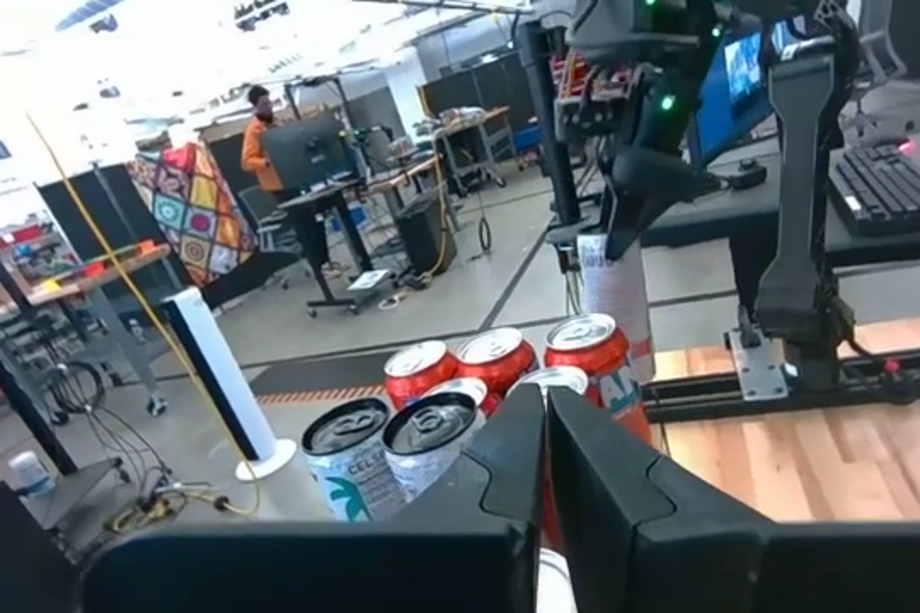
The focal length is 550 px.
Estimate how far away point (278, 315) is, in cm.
475.4
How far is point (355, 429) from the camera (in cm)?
31.7
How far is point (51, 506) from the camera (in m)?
2.596
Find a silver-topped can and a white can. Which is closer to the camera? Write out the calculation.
Silver-topped can: pixel (426, 433), depth ≈ 28.9 cm
White can: pixel (33, 479), depth ≈ 273.6 cm
Compare the depths: 28.9 < 273.6
Answer: silver-topped can
